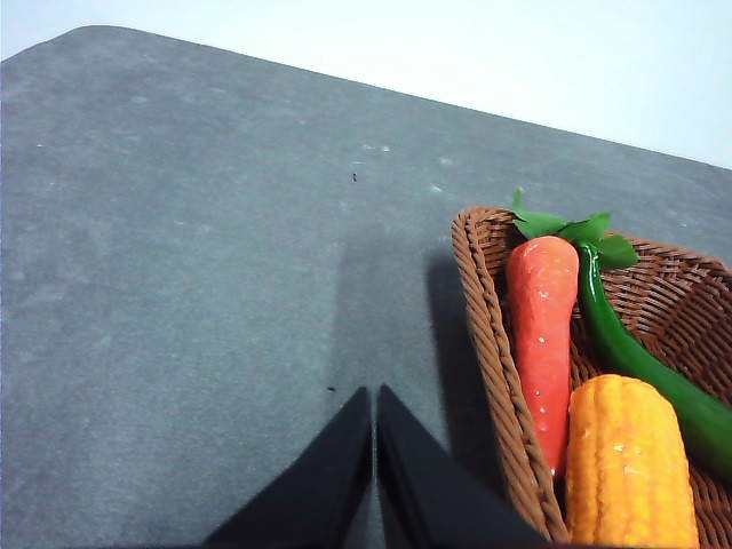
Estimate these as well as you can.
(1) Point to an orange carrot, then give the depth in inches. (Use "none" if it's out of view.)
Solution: (542, 326), 10.8 inches
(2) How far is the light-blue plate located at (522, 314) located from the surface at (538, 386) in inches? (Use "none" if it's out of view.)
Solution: none
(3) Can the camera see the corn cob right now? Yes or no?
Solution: yes
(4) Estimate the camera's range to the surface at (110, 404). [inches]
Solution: 9.2 inches
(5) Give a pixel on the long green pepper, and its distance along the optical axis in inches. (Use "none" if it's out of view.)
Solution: (634, 366), 11.4 inches
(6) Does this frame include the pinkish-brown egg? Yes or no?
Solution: no
